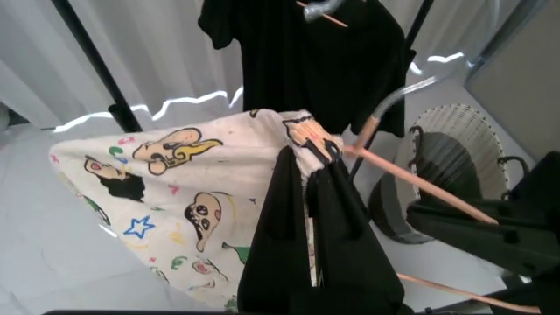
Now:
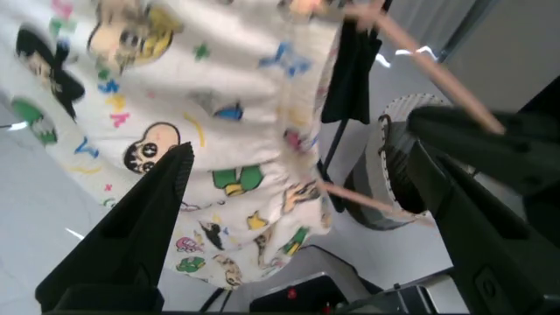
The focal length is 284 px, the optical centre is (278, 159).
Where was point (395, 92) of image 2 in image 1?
[427, 100]
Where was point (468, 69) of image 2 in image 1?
[507, 77]
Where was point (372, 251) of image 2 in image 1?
[399, 265]
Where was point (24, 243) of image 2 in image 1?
[62, 239]
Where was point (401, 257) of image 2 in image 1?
[429, 273]
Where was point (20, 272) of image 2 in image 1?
[59, 266]
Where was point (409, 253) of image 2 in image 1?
[439, 269]
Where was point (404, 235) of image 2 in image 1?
[434, 251]
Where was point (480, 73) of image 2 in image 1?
[521, 81]
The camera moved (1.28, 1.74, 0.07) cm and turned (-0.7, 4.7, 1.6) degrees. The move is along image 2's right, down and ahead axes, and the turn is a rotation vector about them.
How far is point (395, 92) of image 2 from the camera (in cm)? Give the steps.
Match in image 1: (427, 100)
Lens distortion: small
Without the rotation = (427, 100) rotated by (0.7, -4.7, -1.6) degrees = (397, 95)
Parallax in y = 95 - 92 = 3 px, too small to triangulate
Depth: about 172.1 cm
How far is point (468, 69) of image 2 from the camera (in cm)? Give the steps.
Match in image 1: (507, 77)
Lens distortion: small
Without the rotation = (507, 77) rotated by (0.7, -4.7, -1.6) degrees = (469, 72)
Parallax in y = 72 - 69 = 3 px, too small to triangulate
Depth: about 158.9 cm
